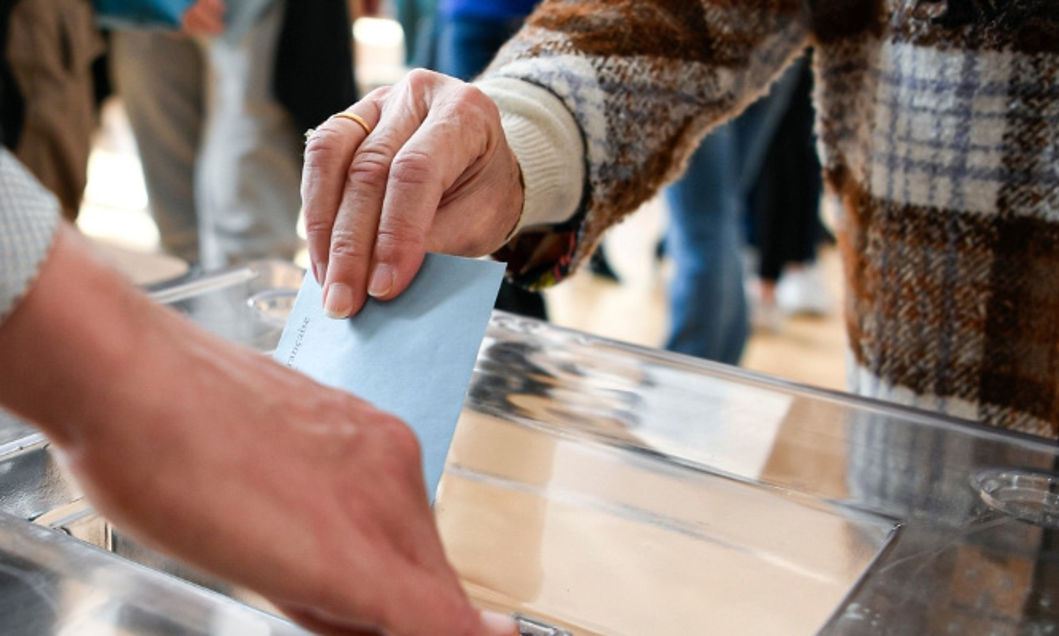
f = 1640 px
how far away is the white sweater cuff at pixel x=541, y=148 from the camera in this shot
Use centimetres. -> 71.4
